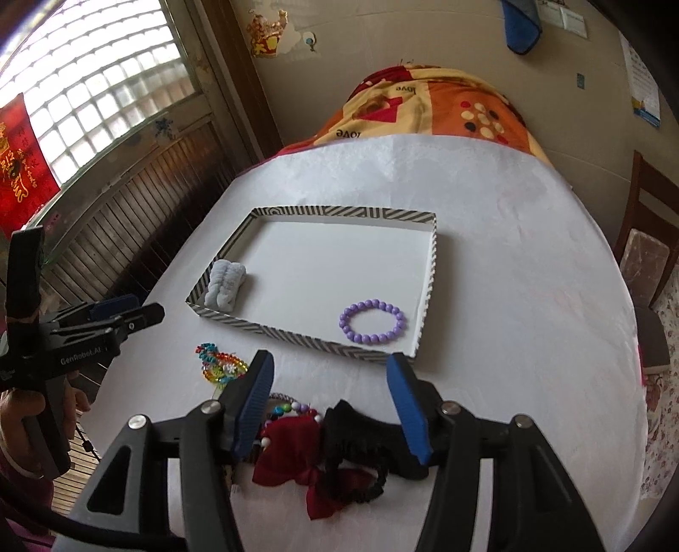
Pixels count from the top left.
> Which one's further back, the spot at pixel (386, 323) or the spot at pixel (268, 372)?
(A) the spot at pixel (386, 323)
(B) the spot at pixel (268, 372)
(A)
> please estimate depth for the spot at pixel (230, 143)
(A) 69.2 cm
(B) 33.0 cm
(A)
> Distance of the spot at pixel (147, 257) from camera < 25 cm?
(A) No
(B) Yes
(A)
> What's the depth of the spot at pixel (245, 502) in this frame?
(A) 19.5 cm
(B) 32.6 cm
(A)
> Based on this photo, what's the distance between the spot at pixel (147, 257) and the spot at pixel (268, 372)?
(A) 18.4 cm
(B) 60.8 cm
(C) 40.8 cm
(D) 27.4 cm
(B)
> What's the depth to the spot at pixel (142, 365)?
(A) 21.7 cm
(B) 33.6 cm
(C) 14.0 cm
(B)
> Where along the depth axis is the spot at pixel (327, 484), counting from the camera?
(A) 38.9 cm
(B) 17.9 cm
(B)
